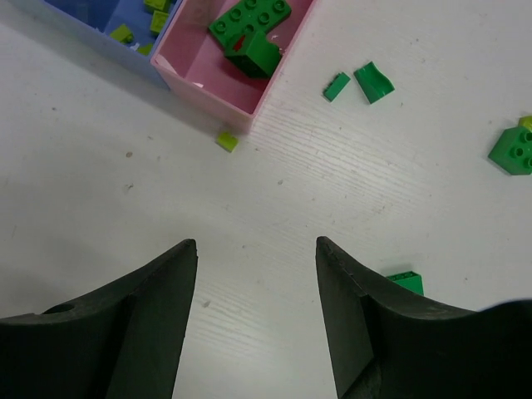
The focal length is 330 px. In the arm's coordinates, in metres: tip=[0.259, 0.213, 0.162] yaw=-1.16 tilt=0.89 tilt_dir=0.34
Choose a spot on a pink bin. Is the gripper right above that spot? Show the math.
Pink bin: pixel (189, 60)
Spot straight below the gripper: (248, 225)
Offset right in the image ≈ -0.047 m
Offset up in the image ≈ 0.134 m
Image right, in the arm's axes = (cos(yaw), sin(yaw)) = (cos(-1.16), sin(-1.16)) = (0.399, -0.917)
Image up, in the arm's axes = (-sin(yaw), cos(yaw)) = (0.917, 0.399)
Move = offset right × image right + offset up × image up = -0.047 × (0.399, -0.917) + 0.134 × (0.917, 0.399) = (0.104, 0.097) m
New position = tip + move = (0.259, 0.213) + (0.104, 0.097) = (0.363, 0.310) m
Distance to move = √(0.104² + 0.097²) = 0.142 m
Lined up (within 0.02 m)? 0.142 ≥ 0.02, so no
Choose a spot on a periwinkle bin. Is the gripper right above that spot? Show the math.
Periwinkle bin: pixel (100, 14)
Spot straight below the gripper: (248, 225)
Offset right in the image ≈ -0.114 m
Offset up in the image ≈ 0.167 m
Image right, in the arm's axes = (cos(yaw), sin(yaw)) = (cos(-1.16), sin(-1.16)) = (0.399, -0.917)
Image up, in the arm's axes = (-sin(yaw), cos(yaw)) = (0.917, 0.399)
Move = offset right × image right + offset up × image up = -0.114 × (0.399, -0.917) + 0.167 × (0.917, 0.399) = (0.108, 0.171) m
New position = tip + move = (0.259, 0.213) + (0.108, 0.171) = (0.367, 0.384) m
Distance to move = √(0.108² + 0.171²) = 0.202 m
Lined up (within 0.02 m)? 0.202 ≥ 0.02, so no
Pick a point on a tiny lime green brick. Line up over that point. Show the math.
Tiny lime green brick: pixel (122, 33)
Spot straight below the gripper: (248, 225)
Offset right in the image ≈ -0.099 m
Offset up in the image ≈ 0.156 m
Image right, in the arm's axes = (cos(yaw), sin(yaw)) = (cos(-1.16), sin(-1.16)) = (0.399, -0.917)
Image up, in the arm's axes = (-sin(yaw), cos(yaw)) = (0.917, 0.399)
Move = offset right × image right + offset up × image up = -0.099 × (0.399, -0.917) + 0.156 × (0.917, 0.399) = (0.104, 0.153) m
New position = tip + move = (0.259, 0.213) + (0.104, 0.153) = (0.363, 0.366) m
Distance to move = √(0.104² + 0.153²) = 0.185 m
Already lined up (within 0.02 m)? 0.185 ≥ 0.02, so no
